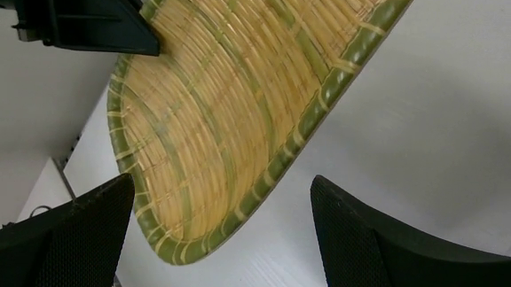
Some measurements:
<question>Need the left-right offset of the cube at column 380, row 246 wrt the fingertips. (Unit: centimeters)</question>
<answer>No cube in view</answer>
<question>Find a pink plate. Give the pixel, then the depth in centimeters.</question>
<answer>Not in the image</answer>
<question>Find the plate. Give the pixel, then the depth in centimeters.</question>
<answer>column 236, row 86, 20.4 cm</answer>
